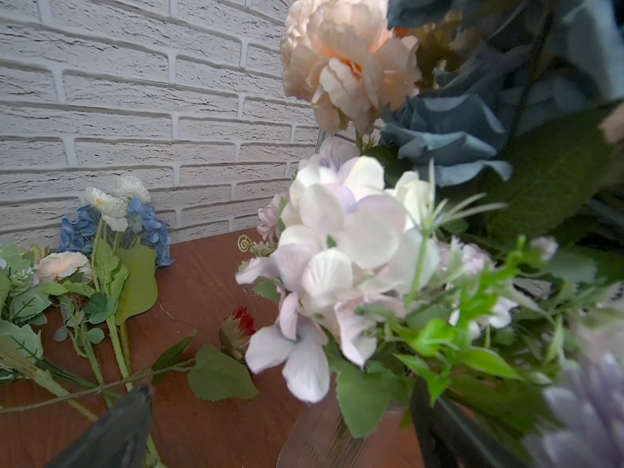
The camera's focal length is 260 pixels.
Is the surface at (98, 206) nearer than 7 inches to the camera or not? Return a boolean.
false

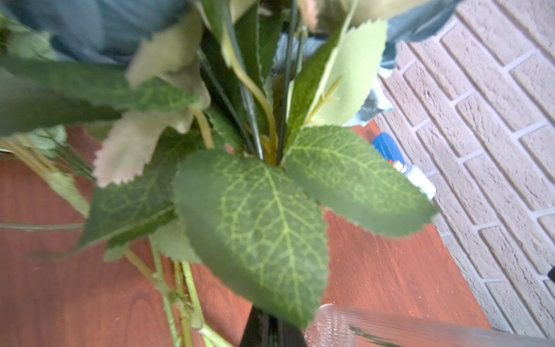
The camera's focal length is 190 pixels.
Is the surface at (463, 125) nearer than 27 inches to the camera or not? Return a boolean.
true

